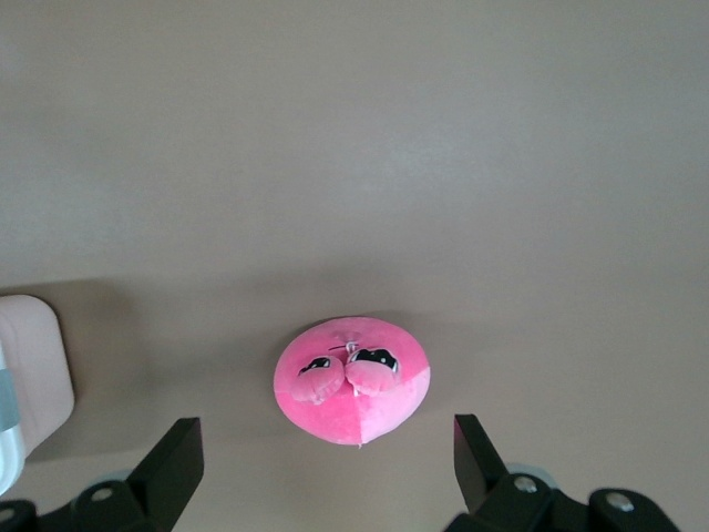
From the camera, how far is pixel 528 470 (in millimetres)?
626

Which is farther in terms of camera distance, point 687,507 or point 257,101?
point 687,507

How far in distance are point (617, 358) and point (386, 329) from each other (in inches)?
13.66

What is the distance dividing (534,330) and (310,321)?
313mm

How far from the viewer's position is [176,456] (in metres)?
0.13

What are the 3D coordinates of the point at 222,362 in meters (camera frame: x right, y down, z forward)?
(-0.192, 0.135, 0.608)

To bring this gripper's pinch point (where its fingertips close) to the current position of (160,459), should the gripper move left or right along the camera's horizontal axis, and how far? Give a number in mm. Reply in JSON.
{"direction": "left", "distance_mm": 45}

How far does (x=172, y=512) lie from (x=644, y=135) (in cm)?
66.1

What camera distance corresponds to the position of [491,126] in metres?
0.56

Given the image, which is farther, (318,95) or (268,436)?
(268,436)

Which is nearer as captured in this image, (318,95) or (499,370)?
(318,95)

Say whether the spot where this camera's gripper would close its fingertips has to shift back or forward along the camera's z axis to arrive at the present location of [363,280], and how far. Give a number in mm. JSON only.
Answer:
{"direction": "forward", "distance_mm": 427}

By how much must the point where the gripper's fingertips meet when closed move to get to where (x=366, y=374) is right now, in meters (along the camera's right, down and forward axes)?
(0.020, 0.045, 0.259)

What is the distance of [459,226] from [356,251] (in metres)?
0.14

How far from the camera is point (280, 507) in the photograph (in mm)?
637

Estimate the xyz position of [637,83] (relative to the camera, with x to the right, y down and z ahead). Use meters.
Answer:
(0.365, -0.240, 0.552)

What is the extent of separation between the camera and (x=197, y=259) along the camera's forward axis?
1.931ft

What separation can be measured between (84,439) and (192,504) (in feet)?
0.61

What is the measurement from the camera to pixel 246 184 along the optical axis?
1.885 feet

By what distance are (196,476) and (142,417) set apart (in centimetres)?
52.5

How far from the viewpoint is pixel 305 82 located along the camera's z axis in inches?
21.88

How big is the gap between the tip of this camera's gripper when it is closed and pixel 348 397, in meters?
0.29

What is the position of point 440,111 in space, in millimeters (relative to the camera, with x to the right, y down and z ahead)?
(109, -205, 560)

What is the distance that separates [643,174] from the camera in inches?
22.35

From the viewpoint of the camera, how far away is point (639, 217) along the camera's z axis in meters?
0.58
